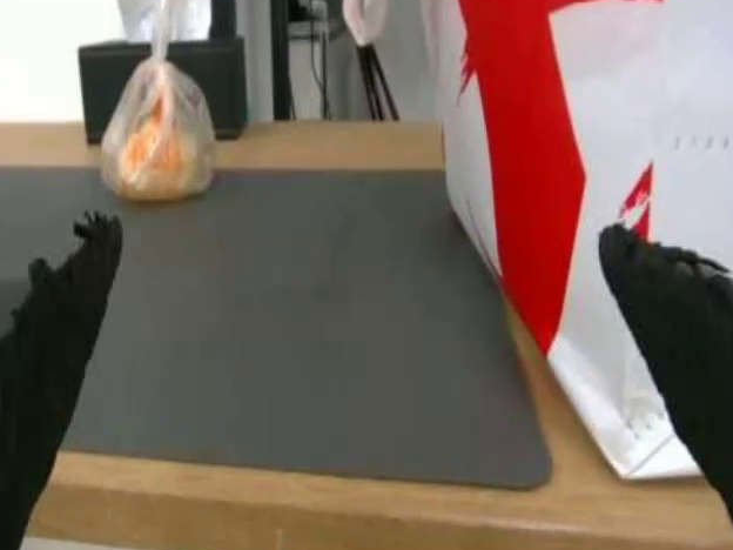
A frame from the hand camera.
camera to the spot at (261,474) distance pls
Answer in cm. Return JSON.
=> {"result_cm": 23.6}
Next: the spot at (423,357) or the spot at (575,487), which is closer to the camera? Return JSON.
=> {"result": "spot at (575,487)"}
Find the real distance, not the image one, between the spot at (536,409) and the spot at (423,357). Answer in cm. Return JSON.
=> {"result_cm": 6.1}
